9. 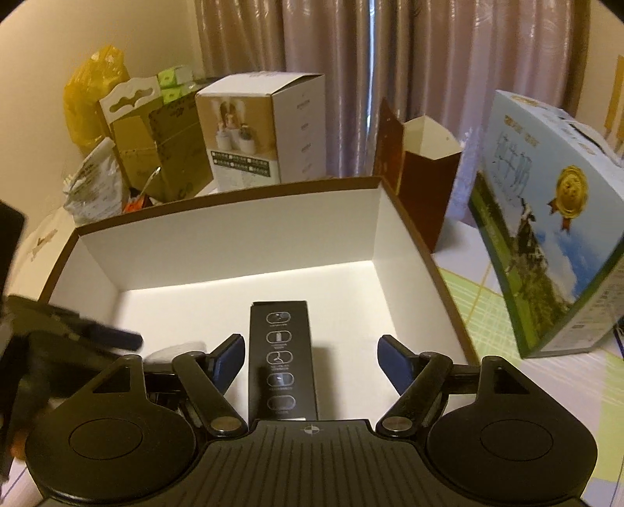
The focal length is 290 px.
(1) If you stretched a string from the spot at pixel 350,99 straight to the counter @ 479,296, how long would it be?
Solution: 110 centimeters.
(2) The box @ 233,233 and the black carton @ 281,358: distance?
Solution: 15 centimeters.
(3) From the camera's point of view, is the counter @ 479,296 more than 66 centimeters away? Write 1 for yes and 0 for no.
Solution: 0
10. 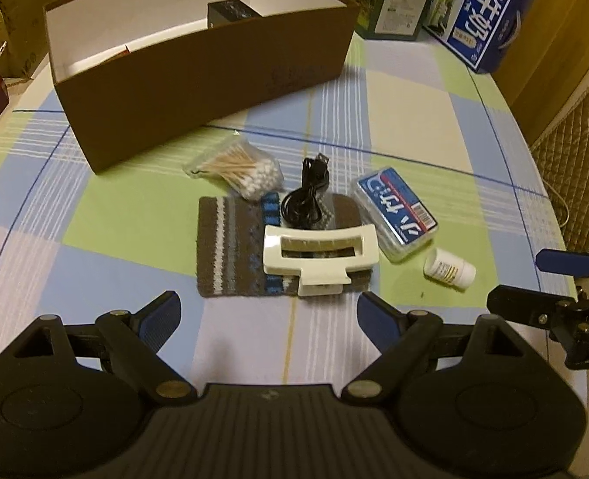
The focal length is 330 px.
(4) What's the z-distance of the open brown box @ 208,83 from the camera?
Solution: 28 centimeters.
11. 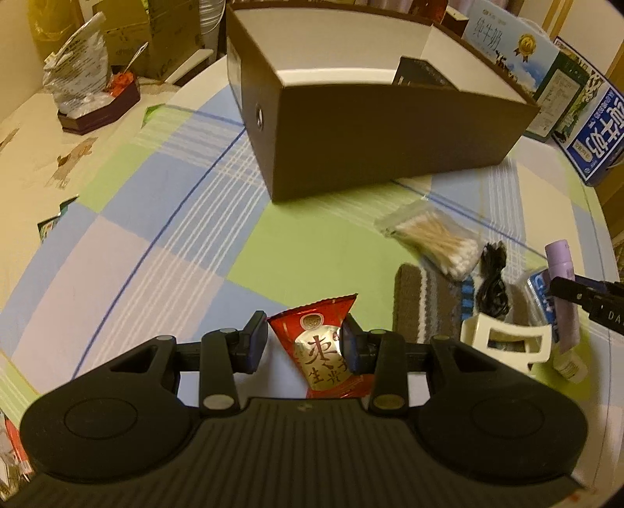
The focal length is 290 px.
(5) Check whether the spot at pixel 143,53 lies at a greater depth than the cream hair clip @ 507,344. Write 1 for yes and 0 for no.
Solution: 1
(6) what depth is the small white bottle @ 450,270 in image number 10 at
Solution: 27 centimeters.
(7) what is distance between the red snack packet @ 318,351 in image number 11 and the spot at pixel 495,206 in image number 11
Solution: 30 centimeters.
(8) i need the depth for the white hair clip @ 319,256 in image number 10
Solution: 25 centimeters.
